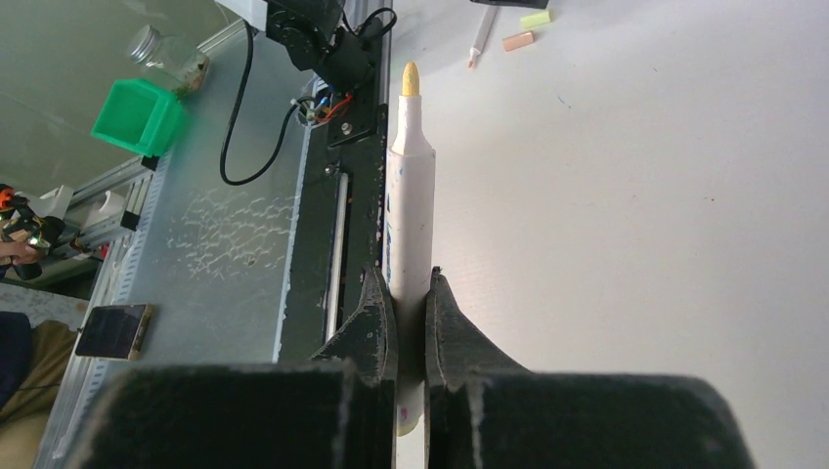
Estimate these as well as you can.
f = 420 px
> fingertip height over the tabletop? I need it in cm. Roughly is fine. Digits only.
20
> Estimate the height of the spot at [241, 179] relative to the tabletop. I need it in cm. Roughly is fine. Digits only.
0
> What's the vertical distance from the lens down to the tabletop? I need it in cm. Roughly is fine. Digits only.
32
